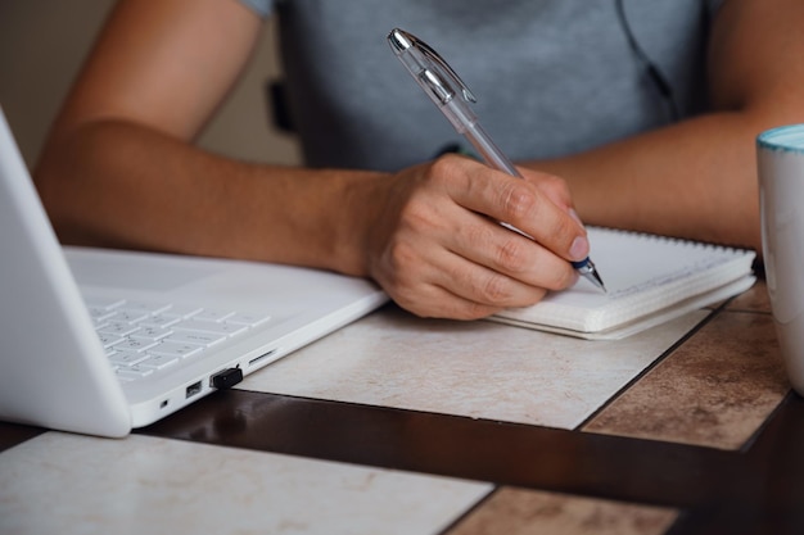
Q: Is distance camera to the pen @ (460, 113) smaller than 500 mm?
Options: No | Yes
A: No
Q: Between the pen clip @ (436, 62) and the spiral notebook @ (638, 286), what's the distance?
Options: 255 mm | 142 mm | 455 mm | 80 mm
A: 142 mm
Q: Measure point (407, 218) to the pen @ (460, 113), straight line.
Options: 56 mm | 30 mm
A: 56 mm
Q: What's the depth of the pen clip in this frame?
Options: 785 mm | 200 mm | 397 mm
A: 785 mm
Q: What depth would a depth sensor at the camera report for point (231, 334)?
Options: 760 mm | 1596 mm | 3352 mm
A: 760 mm
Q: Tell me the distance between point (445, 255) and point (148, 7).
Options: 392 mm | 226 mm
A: 392 mm
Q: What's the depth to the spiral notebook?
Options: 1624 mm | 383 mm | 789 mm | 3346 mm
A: 789 mm
